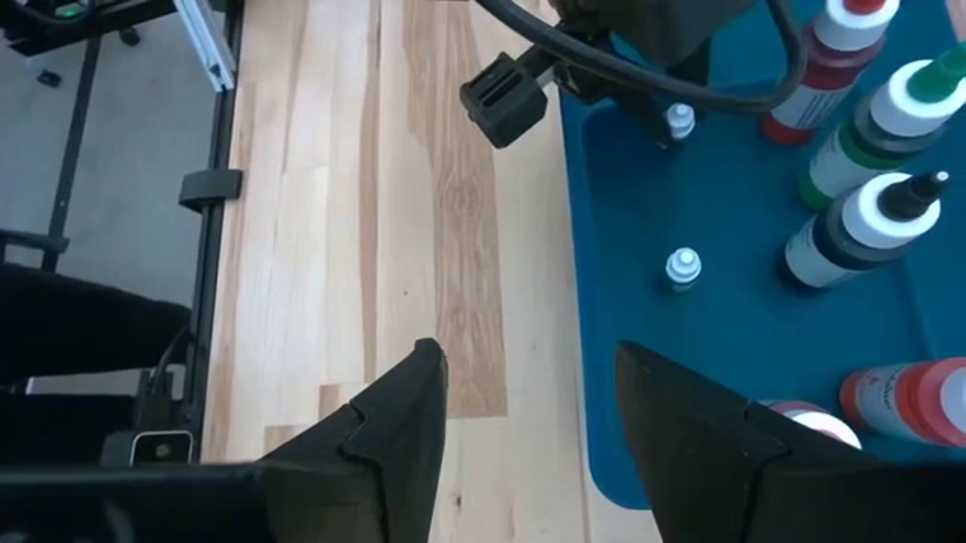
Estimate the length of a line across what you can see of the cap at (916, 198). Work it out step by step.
Actual size: about 1.4 cm
Edge pixels: (908, 178), (922, 214)
Size in pixels = sqrt((922 - 908)^2 + (214 - 178)^2) = 39 px
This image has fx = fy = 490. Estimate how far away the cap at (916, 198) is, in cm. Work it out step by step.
Depth = focal length * actual size / size in pixels = 490 * 1.4 / 39 = 17.6 cm
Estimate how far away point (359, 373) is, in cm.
33.7
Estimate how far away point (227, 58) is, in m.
0.435
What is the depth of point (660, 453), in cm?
8.4
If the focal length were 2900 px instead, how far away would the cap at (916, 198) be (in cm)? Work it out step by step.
Depth = focal length * actual size / size in pixels = 2900 * 1.4 / 39 = 104.1 cm
